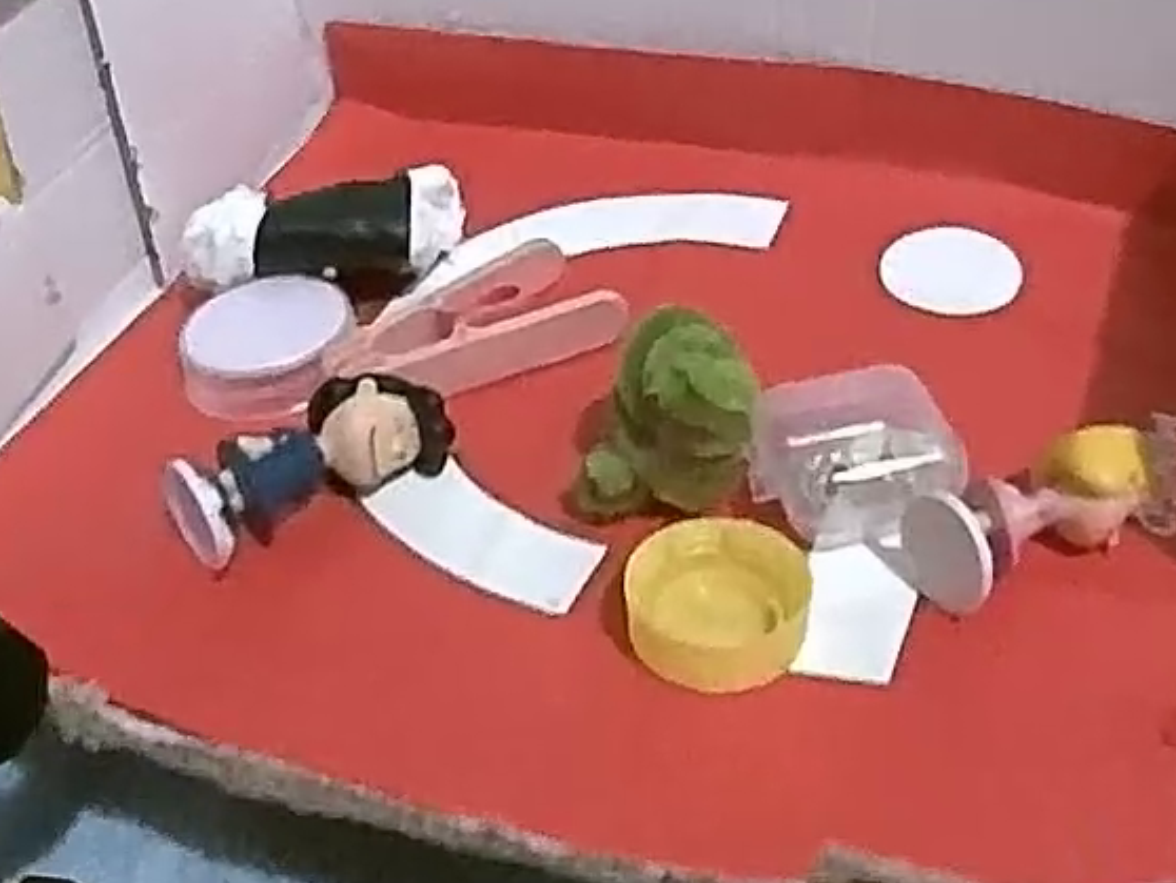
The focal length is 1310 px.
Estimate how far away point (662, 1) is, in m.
0.30
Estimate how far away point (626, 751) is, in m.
0.20
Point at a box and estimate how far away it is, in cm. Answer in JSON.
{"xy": [719, 24], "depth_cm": 30.3}
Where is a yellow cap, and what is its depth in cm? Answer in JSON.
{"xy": [709, 595], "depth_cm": 21.4}
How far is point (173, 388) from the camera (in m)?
0.28
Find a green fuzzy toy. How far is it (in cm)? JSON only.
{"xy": [686, 386], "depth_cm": 21.7}
